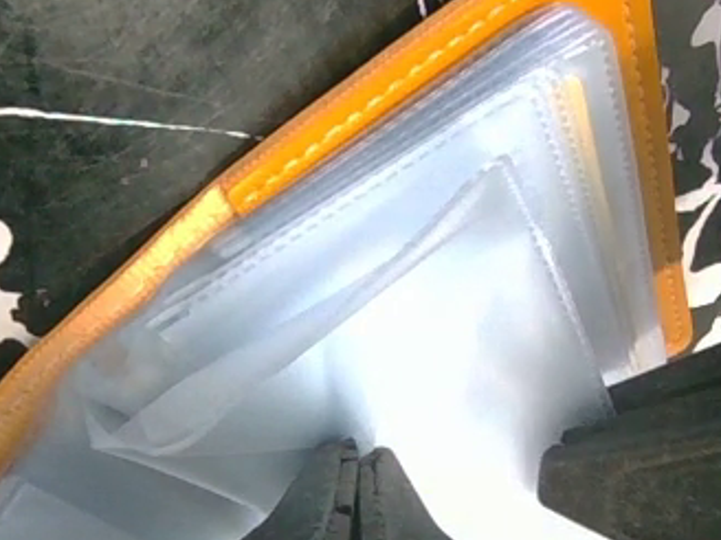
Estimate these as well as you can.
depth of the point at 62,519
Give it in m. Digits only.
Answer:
0.116
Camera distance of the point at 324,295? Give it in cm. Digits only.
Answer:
11.9
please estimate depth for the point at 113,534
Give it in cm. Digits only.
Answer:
12.2
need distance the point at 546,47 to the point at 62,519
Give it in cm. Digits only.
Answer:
8.2
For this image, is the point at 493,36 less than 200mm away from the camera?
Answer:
yes
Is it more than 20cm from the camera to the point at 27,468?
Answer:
no
